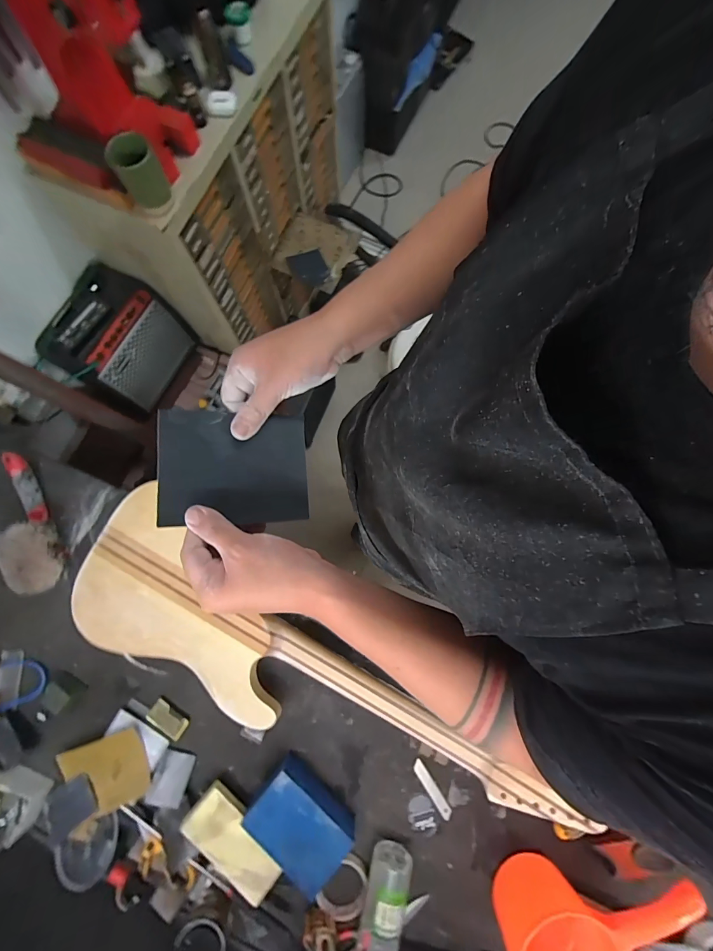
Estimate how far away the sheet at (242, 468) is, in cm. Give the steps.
Edge pixels: (156, 468), (306, 468)
True size ≈ 14.9 cm
Apparent size = 306 - 156 = 150 px
Focal length ≈ 360 px
Depth = focal length · true size / apparent size = 360 · 14.9 / 150 = 35.8 cm
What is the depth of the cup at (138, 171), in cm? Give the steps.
Edge pixels: (116, 135), (164, 205)
True size ≈ 15.9 cm
Apparent size = √((164 - 116)² + (205 - 135)²) = 85 px
Depth = focal length · true size / apparent size = 360 · 15.9 / 85 = 67.3 cm
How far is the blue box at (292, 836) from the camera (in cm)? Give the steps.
Edge pixels: (264, 787), (341, 864)
True size ≈ 18.2 cm
Apparent size = √((341 - 264)² + (864 - 787)²) = 109 px
Depth = focal length · true size / apparent size = 360 · 18.2 / 109 = 60.1 cm
